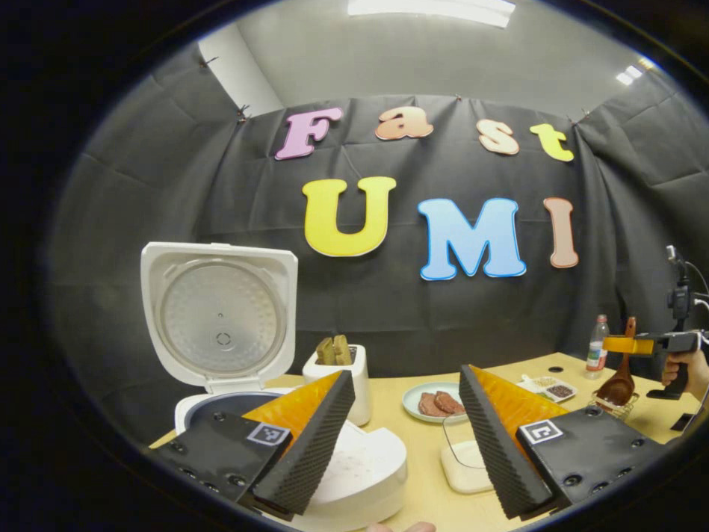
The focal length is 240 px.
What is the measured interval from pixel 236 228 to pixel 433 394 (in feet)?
3.13

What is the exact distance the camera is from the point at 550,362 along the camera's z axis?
1.925ft

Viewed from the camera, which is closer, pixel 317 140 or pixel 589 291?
pixel 589 291

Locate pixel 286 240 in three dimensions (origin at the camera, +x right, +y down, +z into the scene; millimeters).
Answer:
(-249, -105, 839)

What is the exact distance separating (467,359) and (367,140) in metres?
1.03

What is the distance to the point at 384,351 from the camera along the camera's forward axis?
756 millimetres

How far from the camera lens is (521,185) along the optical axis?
0.70m

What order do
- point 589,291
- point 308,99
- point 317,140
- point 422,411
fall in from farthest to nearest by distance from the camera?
point 308,99, point 317,140, point 589,291, point 422,411

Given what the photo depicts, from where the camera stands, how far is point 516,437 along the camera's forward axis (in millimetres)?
50

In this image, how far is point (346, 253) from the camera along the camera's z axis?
2.603 ft

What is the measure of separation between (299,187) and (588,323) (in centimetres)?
130.1

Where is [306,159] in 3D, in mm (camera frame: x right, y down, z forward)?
(-217, -492, 888)

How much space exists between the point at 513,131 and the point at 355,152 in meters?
0.71

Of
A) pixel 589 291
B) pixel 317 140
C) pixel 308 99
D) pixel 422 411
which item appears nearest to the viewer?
pixel 422 411

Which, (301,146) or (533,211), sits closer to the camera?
(533,211)

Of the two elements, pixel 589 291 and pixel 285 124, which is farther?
pixel 285 124

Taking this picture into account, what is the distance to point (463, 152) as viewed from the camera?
0.77 m

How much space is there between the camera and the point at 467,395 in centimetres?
10.7

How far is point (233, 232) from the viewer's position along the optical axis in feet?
2.87

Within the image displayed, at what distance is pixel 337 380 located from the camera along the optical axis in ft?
0.43

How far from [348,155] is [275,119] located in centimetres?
56.4

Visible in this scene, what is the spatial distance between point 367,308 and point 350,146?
72.2 centimetres

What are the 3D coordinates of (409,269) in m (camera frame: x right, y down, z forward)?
(0.176, 0.012, 0.761)
